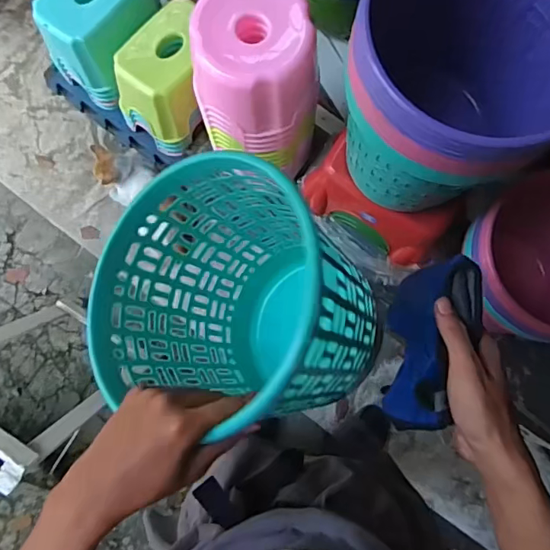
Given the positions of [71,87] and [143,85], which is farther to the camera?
[71,87]

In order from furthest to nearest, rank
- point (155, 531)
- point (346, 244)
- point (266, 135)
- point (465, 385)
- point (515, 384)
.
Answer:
point (515, 384), point (346, 244), point (266, 135), point (155, 531), point (465, 385)

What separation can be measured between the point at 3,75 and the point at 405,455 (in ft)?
5.727

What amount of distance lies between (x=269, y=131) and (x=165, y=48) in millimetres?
344

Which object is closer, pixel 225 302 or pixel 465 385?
pixel 465 385

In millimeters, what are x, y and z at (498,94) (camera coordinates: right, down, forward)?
(295, -238, 649)

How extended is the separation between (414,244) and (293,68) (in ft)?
1.161

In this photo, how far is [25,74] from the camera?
5.314ft

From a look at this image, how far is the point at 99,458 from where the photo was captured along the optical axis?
378 mm

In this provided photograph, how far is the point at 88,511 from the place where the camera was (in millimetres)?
361

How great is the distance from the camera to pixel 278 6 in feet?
2.316

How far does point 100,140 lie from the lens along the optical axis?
5.207ft

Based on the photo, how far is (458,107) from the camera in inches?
28.00

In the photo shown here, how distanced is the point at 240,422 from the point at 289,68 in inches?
20.23

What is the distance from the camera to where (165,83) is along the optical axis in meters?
0.955

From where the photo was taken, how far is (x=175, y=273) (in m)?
0.571

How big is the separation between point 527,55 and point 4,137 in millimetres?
1552

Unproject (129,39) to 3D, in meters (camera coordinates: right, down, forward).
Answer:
(-0.294, -0.478, 0.997)

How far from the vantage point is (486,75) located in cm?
65.9

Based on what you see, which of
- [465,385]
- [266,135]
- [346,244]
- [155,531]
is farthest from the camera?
[346,244]

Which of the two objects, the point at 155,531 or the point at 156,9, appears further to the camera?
the point at 156,9

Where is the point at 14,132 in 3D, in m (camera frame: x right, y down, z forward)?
(-0.842, -0.460, 1.592)

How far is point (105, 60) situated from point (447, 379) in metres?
0.952
